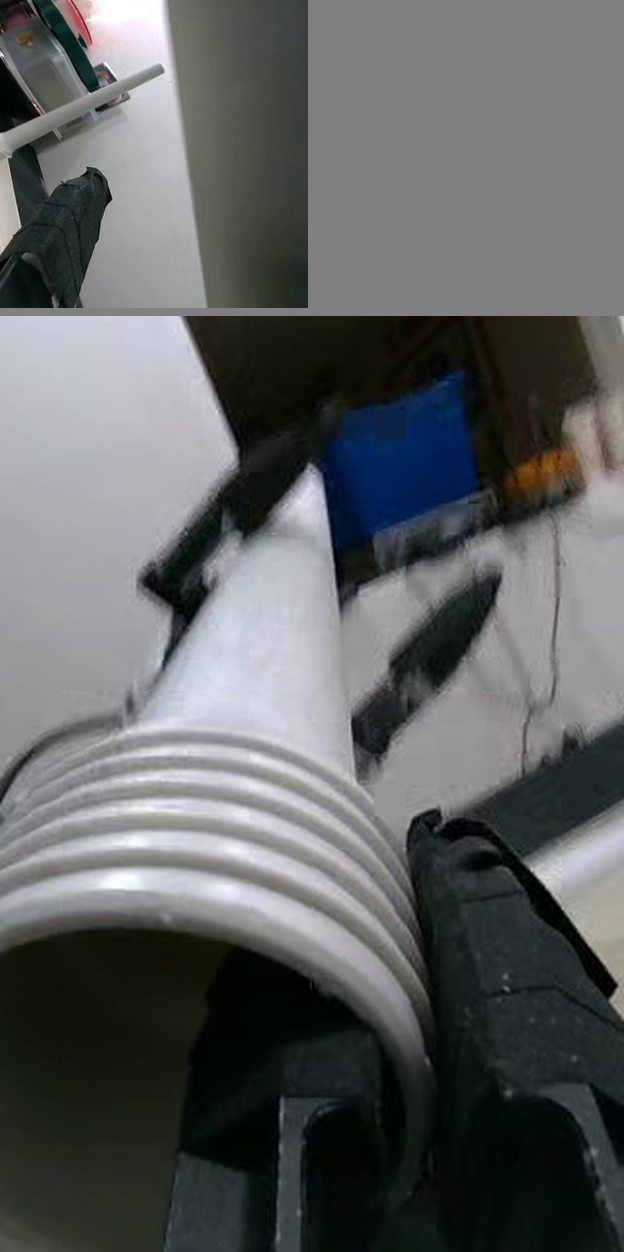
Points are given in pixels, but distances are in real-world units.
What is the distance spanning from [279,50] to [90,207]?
9.3 centimetres

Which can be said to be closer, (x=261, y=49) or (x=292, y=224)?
(x=292, y=224)

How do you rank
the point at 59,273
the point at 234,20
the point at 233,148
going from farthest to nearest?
the point at 234,20
the point at 233,148
the point at 59,273

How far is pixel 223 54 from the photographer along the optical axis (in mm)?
122

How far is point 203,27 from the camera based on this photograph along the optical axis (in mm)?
130

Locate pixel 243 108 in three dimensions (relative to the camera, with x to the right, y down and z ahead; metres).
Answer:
(0.040, -0.020, 0.115)

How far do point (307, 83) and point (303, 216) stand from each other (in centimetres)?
5.2

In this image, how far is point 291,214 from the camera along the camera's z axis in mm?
81

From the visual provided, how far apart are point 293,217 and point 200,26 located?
99 mm

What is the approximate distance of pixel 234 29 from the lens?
0.115 meters

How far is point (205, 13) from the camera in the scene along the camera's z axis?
12.7 centimetres

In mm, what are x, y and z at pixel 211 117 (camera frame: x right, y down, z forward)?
(28, -18, 129)

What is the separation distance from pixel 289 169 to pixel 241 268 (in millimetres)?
39

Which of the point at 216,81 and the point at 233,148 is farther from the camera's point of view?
the point at 216,81

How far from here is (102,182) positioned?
96 mm

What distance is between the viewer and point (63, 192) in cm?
7.9

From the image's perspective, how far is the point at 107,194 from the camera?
102mm

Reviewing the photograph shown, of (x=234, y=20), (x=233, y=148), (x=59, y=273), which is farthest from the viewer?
(x=234, y=20)

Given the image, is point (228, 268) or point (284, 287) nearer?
point (284, 287)

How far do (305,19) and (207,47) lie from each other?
0.147 feet

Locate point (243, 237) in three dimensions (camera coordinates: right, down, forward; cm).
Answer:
(3.1, 2.9, 9.1)

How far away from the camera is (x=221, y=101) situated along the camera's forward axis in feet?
0.405
